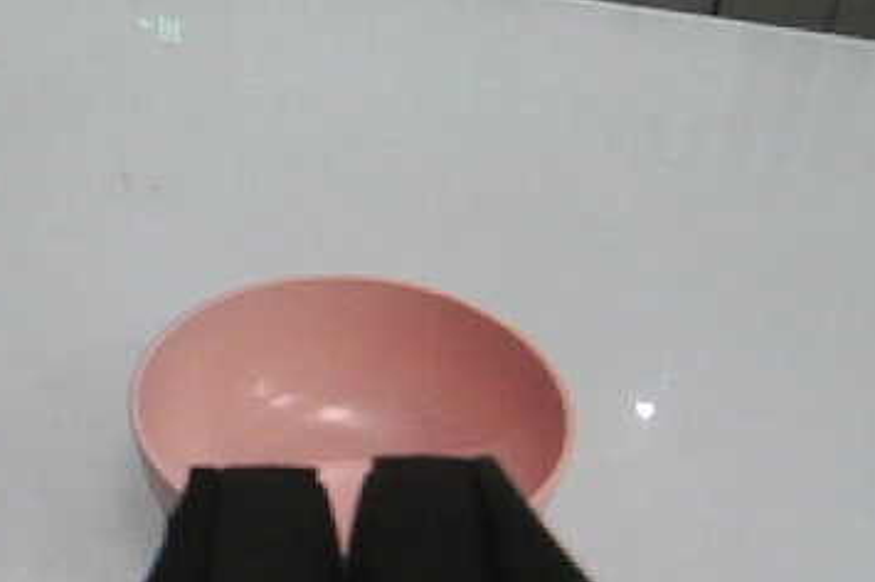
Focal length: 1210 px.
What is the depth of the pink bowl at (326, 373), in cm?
37.7
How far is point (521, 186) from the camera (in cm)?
62.7
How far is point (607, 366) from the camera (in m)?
0.49
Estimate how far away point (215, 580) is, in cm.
9.3
